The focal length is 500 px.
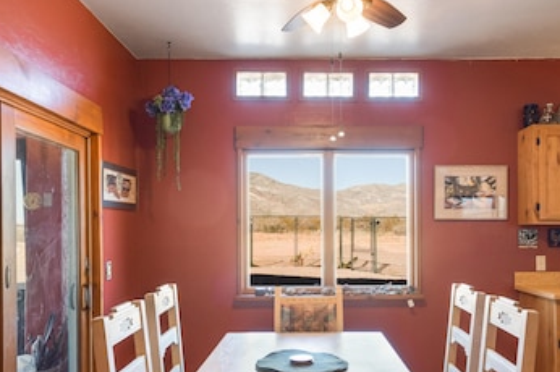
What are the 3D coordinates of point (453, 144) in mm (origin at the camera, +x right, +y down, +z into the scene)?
(1455, -334, 4158)

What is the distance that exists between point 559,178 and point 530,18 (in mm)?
1206

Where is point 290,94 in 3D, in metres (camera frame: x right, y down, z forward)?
(0.10, -0.74, 4.28)

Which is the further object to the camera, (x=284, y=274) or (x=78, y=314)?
(x=284, y=274)

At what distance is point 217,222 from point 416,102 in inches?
76.1

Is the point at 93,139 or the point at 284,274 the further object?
the point at 284,274

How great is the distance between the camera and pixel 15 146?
8.53 feet

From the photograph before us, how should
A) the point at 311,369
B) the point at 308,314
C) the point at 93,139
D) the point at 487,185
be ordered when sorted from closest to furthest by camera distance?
the point at 311,369
the point at 308,314
the point at 93,139
the point at 487,185

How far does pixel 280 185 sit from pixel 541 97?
2284 millimetres

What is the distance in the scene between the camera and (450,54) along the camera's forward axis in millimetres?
4117

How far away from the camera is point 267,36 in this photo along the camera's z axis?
3.81m

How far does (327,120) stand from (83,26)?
6.25 ft

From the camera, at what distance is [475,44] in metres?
3.90

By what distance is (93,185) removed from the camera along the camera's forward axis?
3.42 meters

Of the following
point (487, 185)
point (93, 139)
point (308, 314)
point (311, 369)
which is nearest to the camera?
point (311, 369)

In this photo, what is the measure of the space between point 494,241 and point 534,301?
0.57 meters

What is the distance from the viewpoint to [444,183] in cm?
412

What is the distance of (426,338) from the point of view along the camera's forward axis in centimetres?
398

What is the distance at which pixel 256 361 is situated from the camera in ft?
7.04

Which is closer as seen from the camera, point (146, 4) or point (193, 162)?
point (146, 4)

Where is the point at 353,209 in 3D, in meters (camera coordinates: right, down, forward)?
(0.63, 0.21, 4.25)

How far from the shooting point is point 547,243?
158 inches

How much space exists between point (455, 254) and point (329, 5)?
8.09 ft
